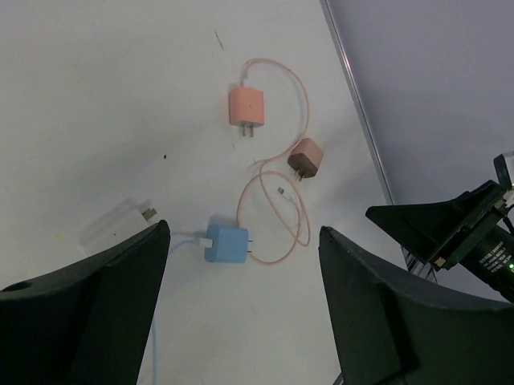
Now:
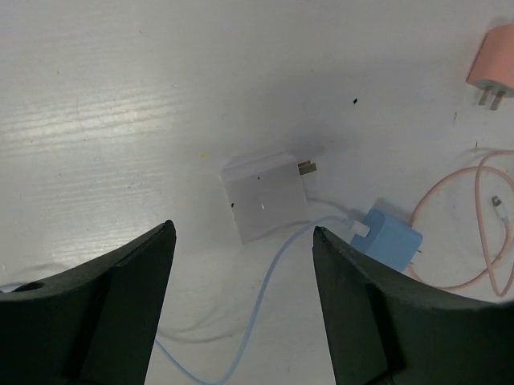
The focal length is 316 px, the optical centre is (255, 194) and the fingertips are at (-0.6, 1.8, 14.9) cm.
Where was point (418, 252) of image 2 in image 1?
[249, 242]
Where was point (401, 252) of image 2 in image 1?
[239, 246]
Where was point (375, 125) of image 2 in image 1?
[186, 168]
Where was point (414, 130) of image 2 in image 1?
[213, 163]
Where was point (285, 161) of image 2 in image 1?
[131, 215]
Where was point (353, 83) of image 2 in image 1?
[158, 144]
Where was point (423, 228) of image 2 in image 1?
[246, 224]
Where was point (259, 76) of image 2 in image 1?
[85, 160]
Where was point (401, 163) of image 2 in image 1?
[214, 187]
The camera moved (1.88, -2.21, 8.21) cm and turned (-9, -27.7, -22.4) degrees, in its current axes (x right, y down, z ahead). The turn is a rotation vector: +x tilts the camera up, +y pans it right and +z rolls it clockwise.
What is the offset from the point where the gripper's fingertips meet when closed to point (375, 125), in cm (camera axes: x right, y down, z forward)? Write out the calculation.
Same point in image 1: (186, 168)
Lens distortion: small, but the point shifts too little to triangulate reliably
Depth ≈ 25.8 cm
Right of the camera = (x − centre x) × depth / focal length = (375 − 255) × 25.8 / 316 = 9.8 cm
Down from the camera = (y − centre y) × depth / focal length = (125 − 194) × 25.8 / 316 = -5.6 cm
From the fingertips = (right, down, depth) − fingertips = (9.8, -5.6, 25.8) − (-0.6, 1.8, 14.9) = (10.4, -7.4, 10.9) cm
Is that point where the fingertips would close? no
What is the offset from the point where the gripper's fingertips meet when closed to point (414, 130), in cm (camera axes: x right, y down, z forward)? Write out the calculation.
Same point in image 1: (213, 163)
Lens distortion: small, but the point shifts too little to triangulate reliably
Depth ≈ 26.4 cm
Right of the camera = (x − centre x) × depth / focal length = (414 − 255) × 26.4 / 316 = 13.3 cm
Down from the camera = (y − centre y) × depth / focal length = (130 − 194) × 26.4 / 316 = -5.3 cm
From the fingertips = (right, down, depth) − fingertips = (13.3, -5.3, 26.4) − (-0.6, 1.8, 14.9) = (13.9, -7.1, 11.5) cm
Is that point where the fingertips would close? no
